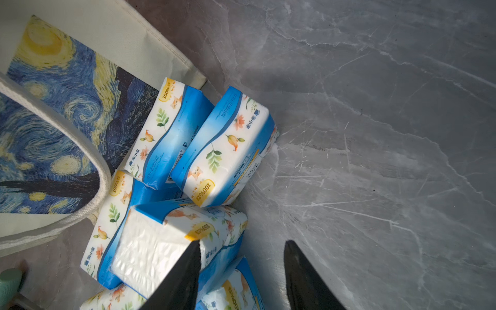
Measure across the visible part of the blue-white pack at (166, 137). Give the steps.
Real size ≈ 13.1 cm
Opposite edges: (144, 183), (192, 87)
Size in pixels = √((192 - 144)² + (183 - 87)²) = 107 px
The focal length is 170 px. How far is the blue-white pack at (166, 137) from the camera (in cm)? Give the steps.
Distance from the camera = focal length · real size / size in pixels = 170 · 13.1 / 107 = 20.8 cm
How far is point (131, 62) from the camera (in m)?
0.227
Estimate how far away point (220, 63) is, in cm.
33.1
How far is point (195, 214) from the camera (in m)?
0.188
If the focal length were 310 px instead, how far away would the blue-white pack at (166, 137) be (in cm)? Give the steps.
Distance from the camera = focal length · real size / size in pixels = 310 · 13.1 / 107 = 38.0 cm
